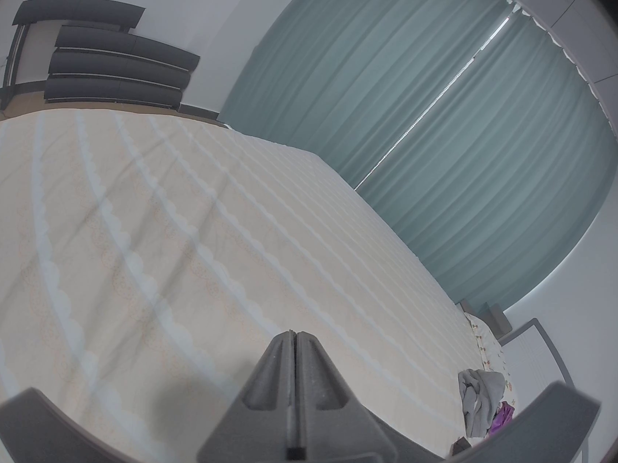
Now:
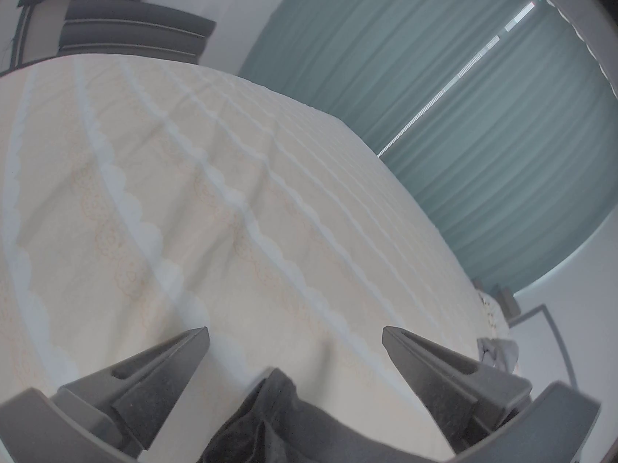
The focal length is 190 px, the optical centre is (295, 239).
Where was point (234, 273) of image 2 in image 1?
[141, 364]
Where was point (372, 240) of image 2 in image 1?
[317, 303]
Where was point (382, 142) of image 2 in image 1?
[360, 173]
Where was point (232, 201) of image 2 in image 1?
[147, 291]
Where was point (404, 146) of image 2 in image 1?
[382, 175]
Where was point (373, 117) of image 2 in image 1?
[350, 149]
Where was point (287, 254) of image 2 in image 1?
[197, 341]
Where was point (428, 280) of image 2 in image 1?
[393, 330]
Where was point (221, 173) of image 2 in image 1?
[142, 259]
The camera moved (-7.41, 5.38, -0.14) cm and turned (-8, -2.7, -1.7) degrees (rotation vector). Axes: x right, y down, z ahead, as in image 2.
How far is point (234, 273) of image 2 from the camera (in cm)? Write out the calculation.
Match in image 1: (141, 364)
Lens distortion: too large to triangulate
Depth by eye ≈ 12.2 cm
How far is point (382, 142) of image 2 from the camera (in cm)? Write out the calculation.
Match in image 1: (360, 173)
Lens distortion: too large to triangulate
Depth by eye ≈ 121.5 cm
